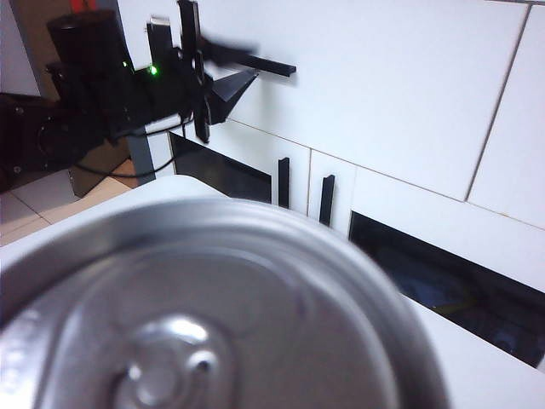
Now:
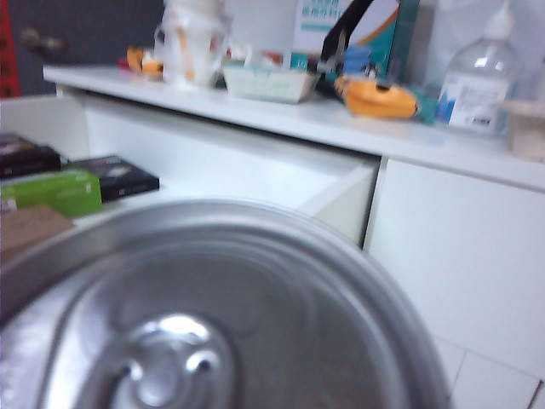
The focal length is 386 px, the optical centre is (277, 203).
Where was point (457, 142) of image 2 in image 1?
out of view
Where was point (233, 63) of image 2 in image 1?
out of view
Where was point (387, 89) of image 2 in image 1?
out of view
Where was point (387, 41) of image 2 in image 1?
out of view
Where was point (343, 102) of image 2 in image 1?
out of view
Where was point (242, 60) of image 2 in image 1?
out of view
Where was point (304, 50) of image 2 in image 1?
out of view
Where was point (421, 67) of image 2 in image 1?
out of view
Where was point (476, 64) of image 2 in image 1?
out of view
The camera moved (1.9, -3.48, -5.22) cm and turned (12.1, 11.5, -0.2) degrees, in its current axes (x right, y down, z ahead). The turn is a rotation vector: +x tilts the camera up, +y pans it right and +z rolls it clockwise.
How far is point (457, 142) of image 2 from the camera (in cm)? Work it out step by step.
Same point in image 1: out of view, so can't triangulate
Depth ≈ 42.1 cm
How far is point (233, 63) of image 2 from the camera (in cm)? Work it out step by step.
Same point in image 1: out of view, so can't triangulate
Depth ≈ 59.5 cm
